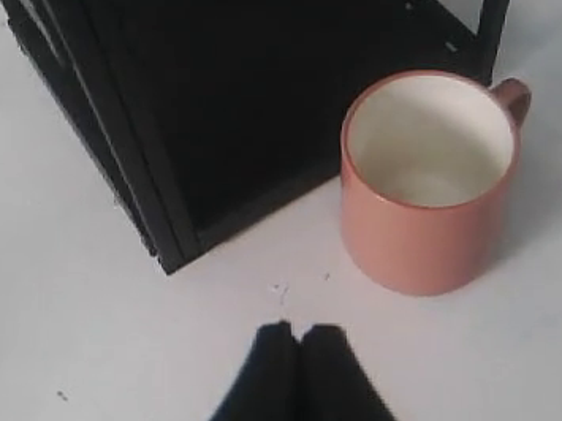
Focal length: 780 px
Q: What distance is the spot at pixel [561, 209] from the camera at? (in centimetres)
A: 43.2
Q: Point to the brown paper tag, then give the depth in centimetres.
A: Can't see any brown paper tag
Q: How far does the spot at pixel [57, 124] sit from the pink mug at [429, 179]? (in centimetres)
A: 23.8
